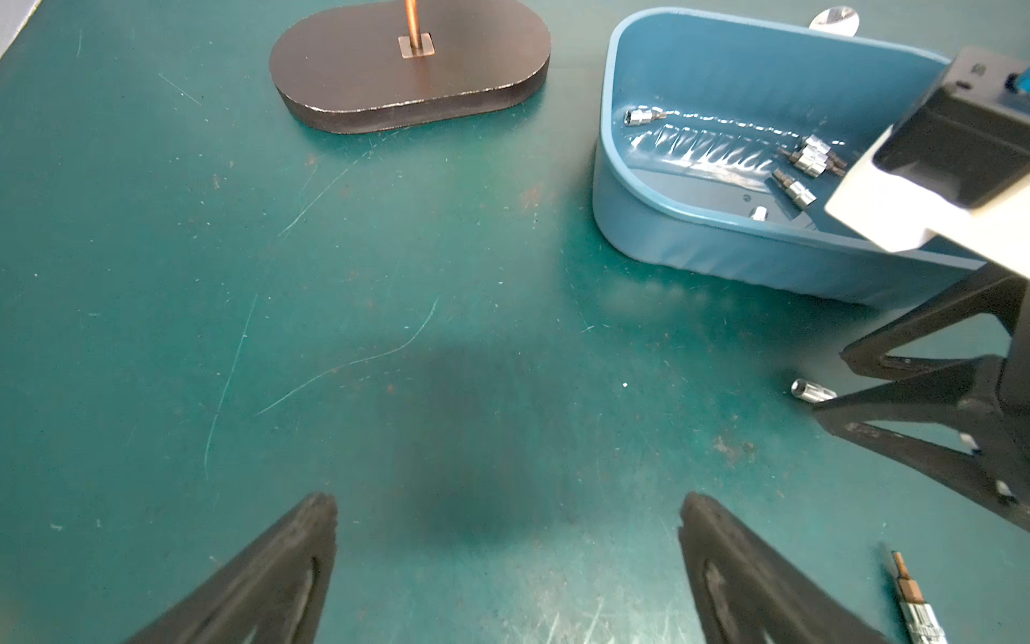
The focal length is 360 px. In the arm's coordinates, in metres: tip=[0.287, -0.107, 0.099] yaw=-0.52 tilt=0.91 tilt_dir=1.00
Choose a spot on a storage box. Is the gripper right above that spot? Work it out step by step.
Storage box: pixel (725, 251)
Going straight down, the gripper lands at: (500, 508)
Gap right in the picture ≈ 0.118 m
Gap up in the picture ≈ 0.115 m
Picture right, in the arm's axes = (cos(yaw), sin(yaw)) = (cos(-0.52), sin(-0.52)) = (0.868, -0.497)
Picture up, in the arm's axes = (-sin(yaw), cos(yaw)) = (0.497, 0.868)
Move = gap right · picture right + gap up · picture up = 0.118 · (0.868, -0.497) + 0.115 · (0.497, 0.868) = (0.160, 0.041) m
Goal = tip + move = (0.287, -0.107) + (0.160, 0.041) = (0.447, -0.066) m
Distance to move = √(0.160² + 0.041²) = 0.165 m
Lined up (within 0.02 m)? 0.165 ≥ 0.02, so no
